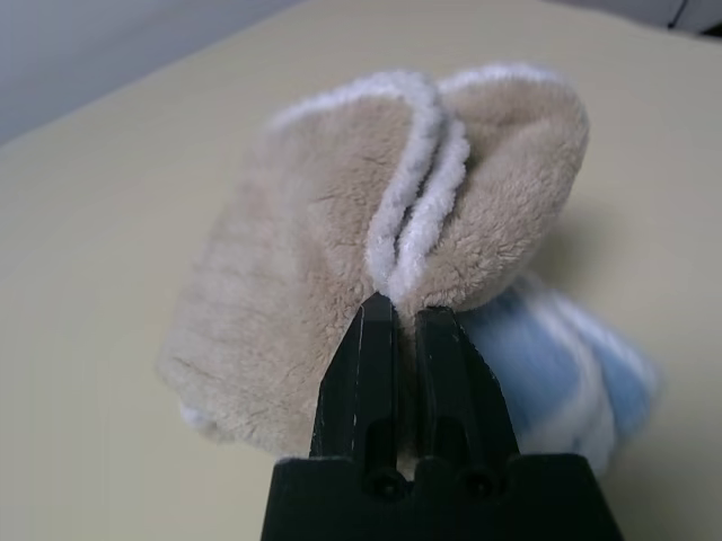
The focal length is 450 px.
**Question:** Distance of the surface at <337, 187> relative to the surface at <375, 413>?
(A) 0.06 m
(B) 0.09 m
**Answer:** B

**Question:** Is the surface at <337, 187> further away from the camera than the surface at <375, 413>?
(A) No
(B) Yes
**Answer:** B

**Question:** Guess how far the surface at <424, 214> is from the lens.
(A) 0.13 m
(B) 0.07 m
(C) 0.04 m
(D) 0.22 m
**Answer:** A

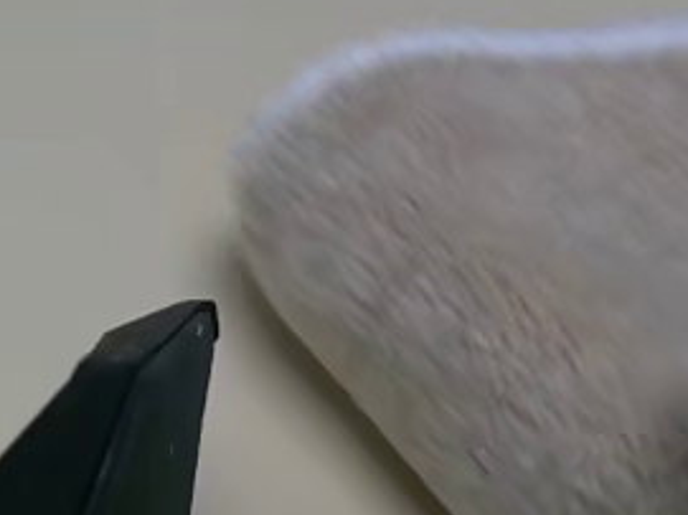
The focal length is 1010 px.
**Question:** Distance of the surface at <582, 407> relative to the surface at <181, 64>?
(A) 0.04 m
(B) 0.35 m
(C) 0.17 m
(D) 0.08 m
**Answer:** C

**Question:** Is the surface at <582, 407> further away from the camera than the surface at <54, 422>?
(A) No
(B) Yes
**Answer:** B

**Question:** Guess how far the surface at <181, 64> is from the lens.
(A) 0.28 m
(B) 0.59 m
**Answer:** A

